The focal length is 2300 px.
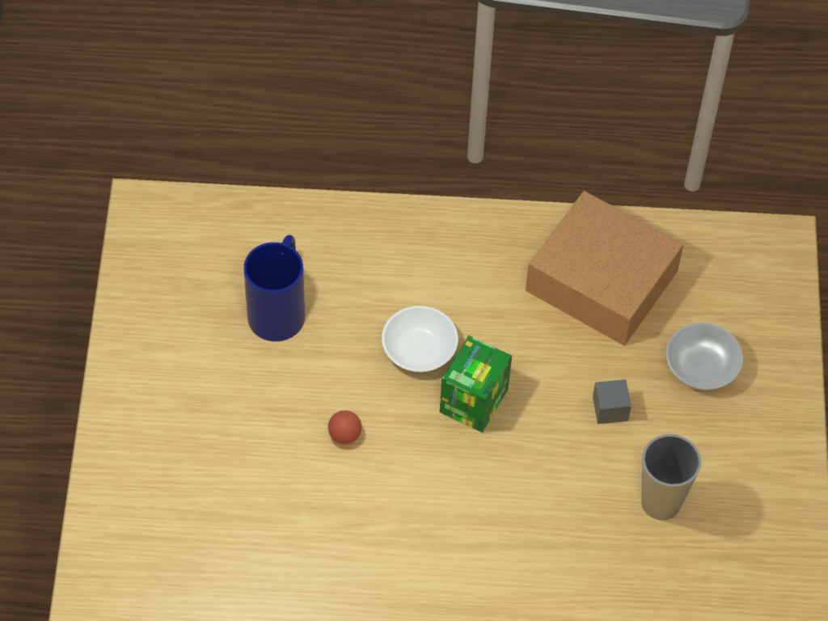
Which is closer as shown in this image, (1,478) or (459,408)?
(459,408)

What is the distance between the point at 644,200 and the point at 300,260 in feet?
4.542

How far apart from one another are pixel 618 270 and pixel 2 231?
1.488 metres

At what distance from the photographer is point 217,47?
4119 millimetres

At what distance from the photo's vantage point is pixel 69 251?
3885mm

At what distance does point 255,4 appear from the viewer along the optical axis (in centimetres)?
417.2

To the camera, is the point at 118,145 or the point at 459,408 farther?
the point at 118,145

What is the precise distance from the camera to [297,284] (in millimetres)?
2682

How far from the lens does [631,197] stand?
3.968 m

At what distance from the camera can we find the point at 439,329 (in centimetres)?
276.7

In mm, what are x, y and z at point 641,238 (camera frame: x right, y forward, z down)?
(276, 2781, -87)

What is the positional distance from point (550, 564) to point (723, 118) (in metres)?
1.621

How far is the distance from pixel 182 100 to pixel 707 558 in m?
1.738

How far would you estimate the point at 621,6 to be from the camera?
3600 millimetres

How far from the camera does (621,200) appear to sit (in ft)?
13.008

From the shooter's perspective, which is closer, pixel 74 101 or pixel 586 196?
pixel 586 196

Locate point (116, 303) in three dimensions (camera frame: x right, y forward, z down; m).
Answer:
(-0.362, 2.789, -0.008)
